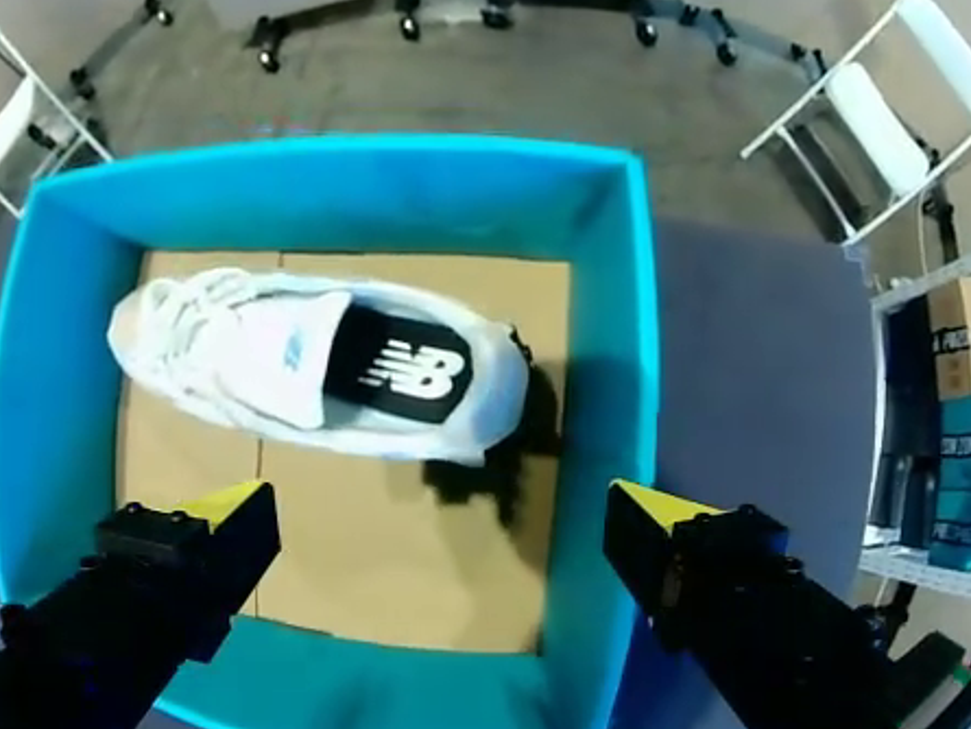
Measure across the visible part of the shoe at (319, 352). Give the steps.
Real size ~ 8.1 cm
Opposite edges: (308, 447), (328, 280)
Size in pixels = sqrt((328 - 308)**2 + (447 - 280)**2) = 168 px
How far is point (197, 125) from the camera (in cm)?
131.6
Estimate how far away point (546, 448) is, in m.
0.292
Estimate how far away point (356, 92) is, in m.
1.295
